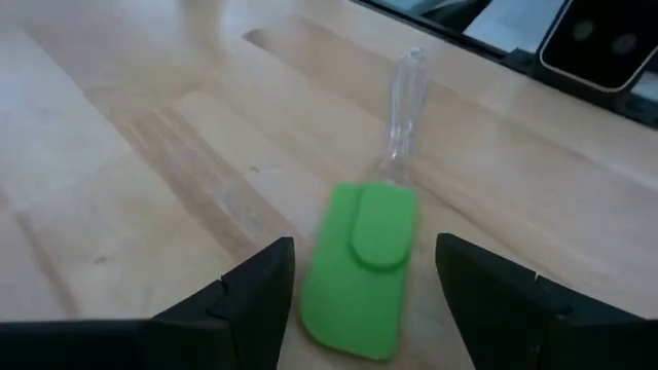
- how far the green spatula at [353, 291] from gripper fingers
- I'd put it at 0.015 metres.
